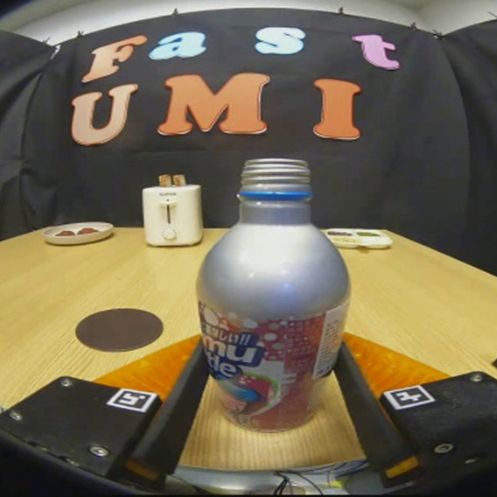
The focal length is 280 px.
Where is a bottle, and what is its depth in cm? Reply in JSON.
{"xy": [272, 281], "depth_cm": 10.1}
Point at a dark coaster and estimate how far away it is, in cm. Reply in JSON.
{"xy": [120, 329], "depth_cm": 28.3}
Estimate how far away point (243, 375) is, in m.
0.111
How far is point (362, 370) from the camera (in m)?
0.105
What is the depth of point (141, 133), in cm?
91.9
